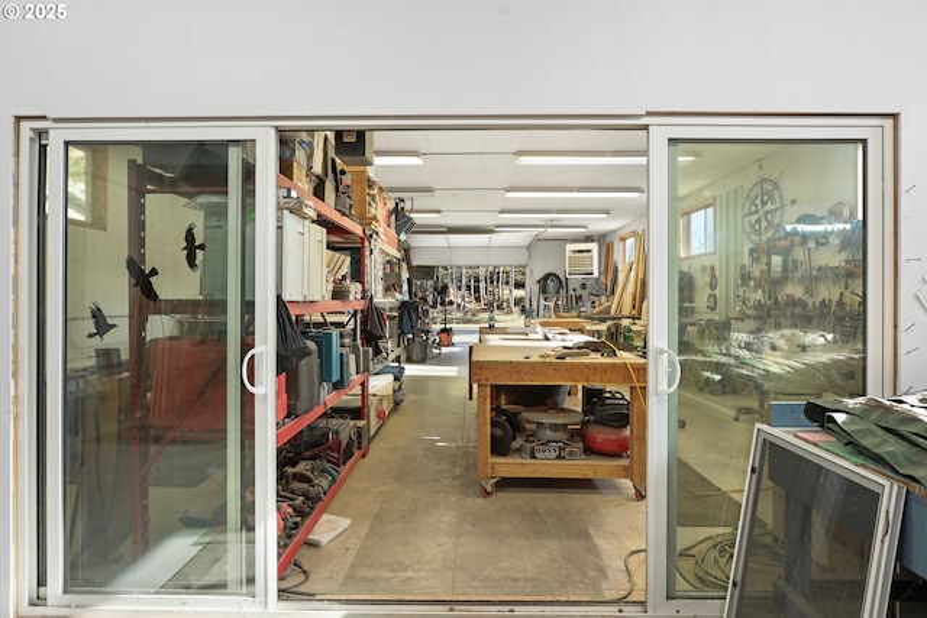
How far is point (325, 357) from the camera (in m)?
3.109
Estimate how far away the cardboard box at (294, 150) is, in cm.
256.8
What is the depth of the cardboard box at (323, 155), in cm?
300.0
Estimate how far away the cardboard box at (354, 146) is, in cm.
350.2
